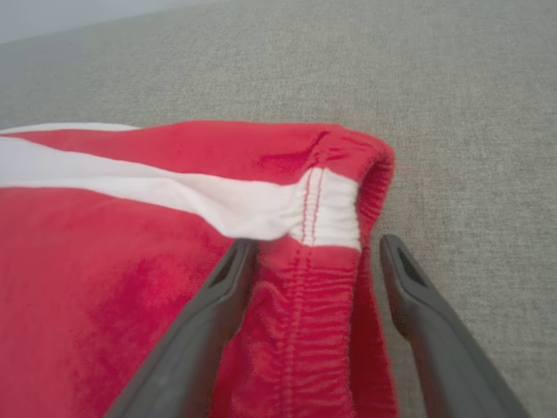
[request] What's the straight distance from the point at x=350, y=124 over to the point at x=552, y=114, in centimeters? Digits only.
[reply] 8.3
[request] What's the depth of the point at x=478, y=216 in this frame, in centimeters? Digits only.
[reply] 9.6
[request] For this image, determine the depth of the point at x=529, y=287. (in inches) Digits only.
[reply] 3.2
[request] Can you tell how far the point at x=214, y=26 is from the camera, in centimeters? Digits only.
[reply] 19.5
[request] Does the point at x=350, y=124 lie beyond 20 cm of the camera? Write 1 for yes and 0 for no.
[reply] 0
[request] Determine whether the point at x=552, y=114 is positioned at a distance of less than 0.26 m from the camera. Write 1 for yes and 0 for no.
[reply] 1
